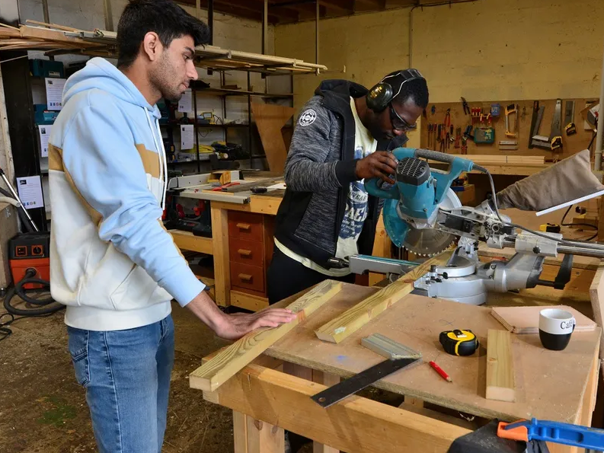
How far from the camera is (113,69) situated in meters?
1.07

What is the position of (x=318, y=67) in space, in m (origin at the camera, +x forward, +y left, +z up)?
(5.06, -0.17, 1.57)

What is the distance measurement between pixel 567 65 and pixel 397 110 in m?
4.39

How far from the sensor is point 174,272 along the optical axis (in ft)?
3.34

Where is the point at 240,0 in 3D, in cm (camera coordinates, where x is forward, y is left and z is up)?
(625, 74, 273)

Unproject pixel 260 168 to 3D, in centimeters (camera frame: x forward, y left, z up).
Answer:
(699, 55, 78)

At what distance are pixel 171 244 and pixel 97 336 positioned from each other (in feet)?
0.87

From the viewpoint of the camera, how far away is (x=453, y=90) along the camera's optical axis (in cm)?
576

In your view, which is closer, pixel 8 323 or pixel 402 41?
pixel 8 323

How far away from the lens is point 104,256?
1.08 m

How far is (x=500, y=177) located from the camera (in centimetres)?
519

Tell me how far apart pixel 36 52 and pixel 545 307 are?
4880mm

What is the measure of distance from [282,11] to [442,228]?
617 cm

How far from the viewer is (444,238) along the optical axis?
1484 mm

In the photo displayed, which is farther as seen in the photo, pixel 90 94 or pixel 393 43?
pixel 393 43

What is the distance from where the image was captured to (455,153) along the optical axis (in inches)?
220

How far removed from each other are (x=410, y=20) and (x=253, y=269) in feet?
13.7

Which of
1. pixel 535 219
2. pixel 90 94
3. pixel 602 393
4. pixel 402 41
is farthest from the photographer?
pixel 402 41

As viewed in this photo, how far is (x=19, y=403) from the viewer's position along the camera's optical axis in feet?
8.37

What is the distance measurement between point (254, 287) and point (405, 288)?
2122 mm

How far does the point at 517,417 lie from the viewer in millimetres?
738

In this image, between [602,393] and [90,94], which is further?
[602,393]

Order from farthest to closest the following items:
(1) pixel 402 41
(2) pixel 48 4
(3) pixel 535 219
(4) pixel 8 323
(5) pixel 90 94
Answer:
1. (1) pixel 402 41
2. (2) pixel 48 4
3. (4) pixel 8 323
4. (3) pixel 535 219
5. (5) pixel 90 94
